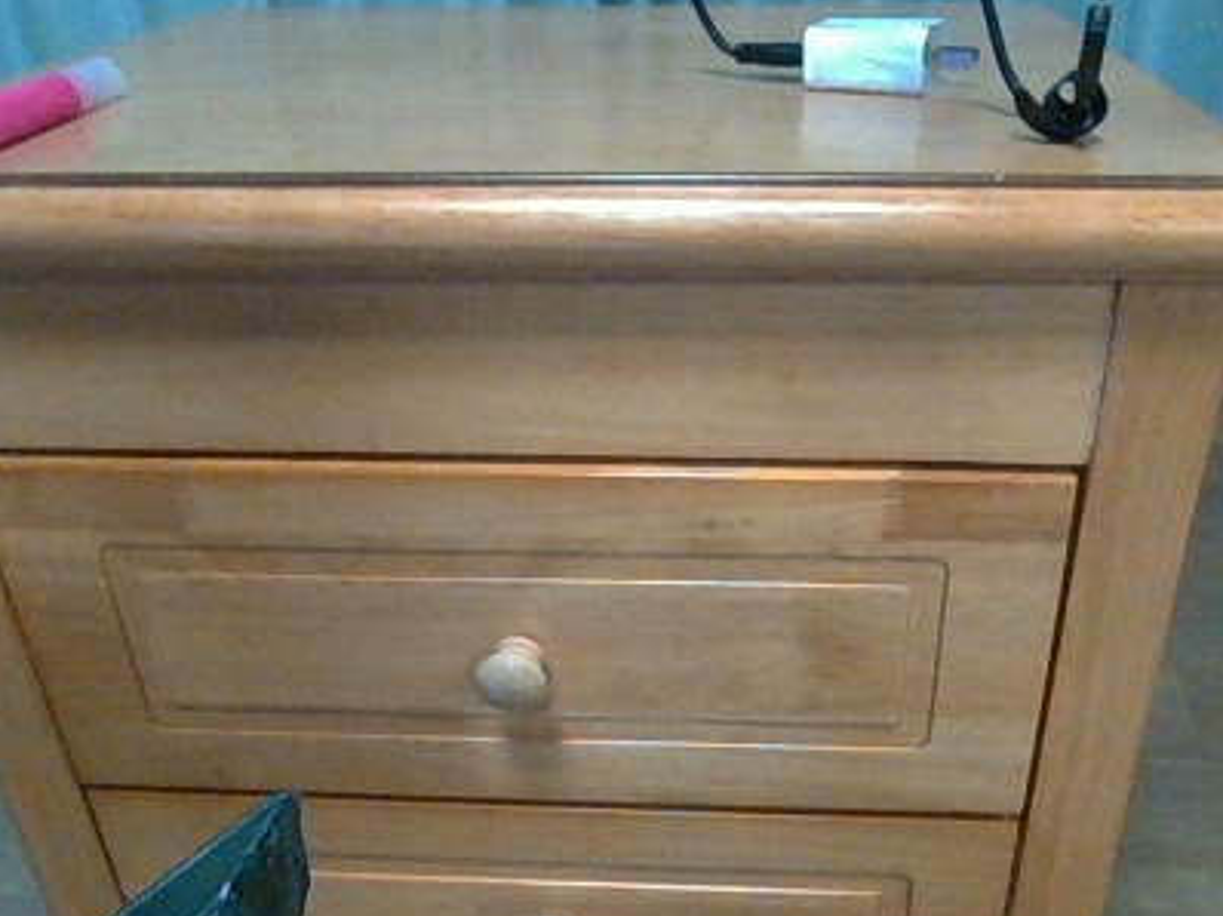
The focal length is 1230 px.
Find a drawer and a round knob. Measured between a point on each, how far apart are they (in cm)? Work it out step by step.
Drawer: pixel (785, 637), depth ≈ 42.4 cm
Round knob: pixel (511, 677), depth ≈ 41.5 cm
Offset across the image ≈ 9.4 cm
Depth offset = 42.4 − 41.5 = 0.9 cm
Total distance = √(offset across the image² + depth offset²) = √(9.4² + 0.9²) = 9.4 cm
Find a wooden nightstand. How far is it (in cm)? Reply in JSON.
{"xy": [613, 462], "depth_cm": 39.8}
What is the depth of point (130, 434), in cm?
40.2
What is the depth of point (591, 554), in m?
0.411
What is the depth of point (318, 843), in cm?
49.3
